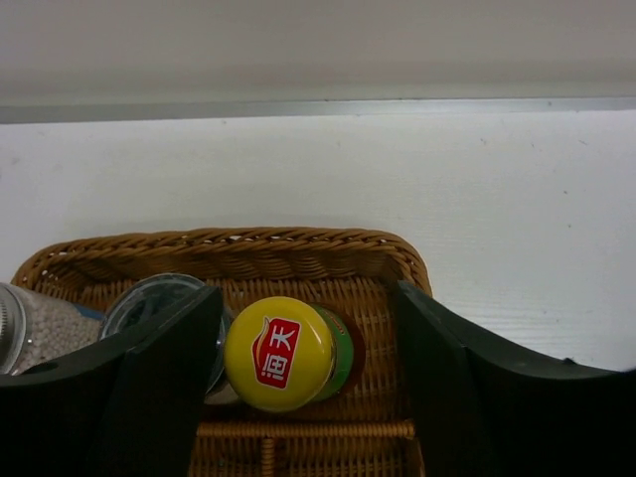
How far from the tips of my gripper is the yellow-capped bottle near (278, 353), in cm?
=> The distance separating the yellow-capped bottle near (278, 353) from the fingertips is 3.9 centimetres.
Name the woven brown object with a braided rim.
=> A wicker basket
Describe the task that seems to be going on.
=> The gripper seems to be picking up a container from a wicker basket or placing it there.
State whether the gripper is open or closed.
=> The gripper is open.
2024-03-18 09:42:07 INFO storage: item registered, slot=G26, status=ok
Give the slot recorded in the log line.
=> G26
